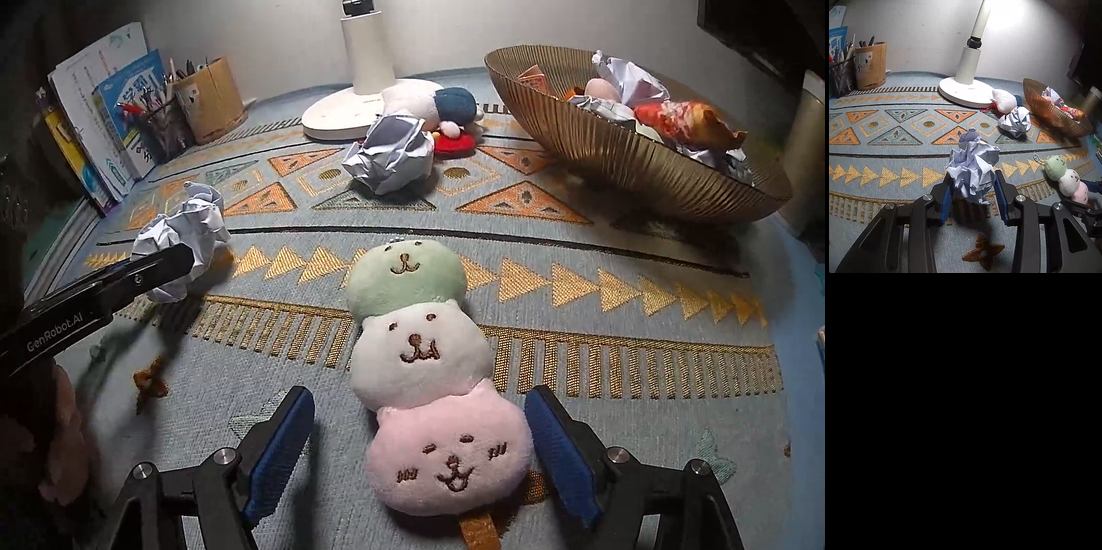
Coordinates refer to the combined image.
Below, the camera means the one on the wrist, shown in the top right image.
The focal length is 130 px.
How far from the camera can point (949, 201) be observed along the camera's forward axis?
88mm

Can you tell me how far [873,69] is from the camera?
0.756 feet

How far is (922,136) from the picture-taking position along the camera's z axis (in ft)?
0.61

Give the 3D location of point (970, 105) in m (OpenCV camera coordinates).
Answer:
(0.010, -0.065, 0.266)

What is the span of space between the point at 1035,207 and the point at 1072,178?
0.14 meters

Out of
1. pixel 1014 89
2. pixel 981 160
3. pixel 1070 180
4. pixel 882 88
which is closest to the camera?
pixel 981 160

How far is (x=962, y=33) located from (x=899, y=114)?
29.0 centimetres

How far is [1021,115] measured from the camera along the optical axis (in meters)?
0.21

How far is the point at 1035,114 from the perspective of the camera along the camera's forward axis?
33.5 cm

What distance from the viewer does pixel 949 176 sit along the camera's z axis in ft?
0.34

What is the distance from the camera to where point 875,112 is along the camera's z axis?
201mm

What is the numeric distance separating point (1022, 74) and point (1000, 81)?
96 mm

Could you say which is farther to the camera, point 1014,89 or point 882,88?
point 1014,89

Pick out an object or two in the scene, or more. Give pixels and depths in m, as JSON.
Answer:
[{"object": "crumpled paper ball", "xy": [973, 166], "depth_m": 0.106}, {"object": "ribbed bowl", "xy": [1047, 111], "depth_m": 0.244}]

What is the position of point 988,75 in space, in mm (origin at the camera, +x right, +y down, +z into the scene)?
(75, -209, 403)

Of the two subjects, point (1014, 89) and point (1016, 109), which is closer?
point (1016, 109)

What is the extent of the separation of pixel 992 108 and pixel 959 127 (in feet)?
0.37

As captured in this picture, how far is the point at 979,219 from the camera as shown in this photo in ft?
0.38
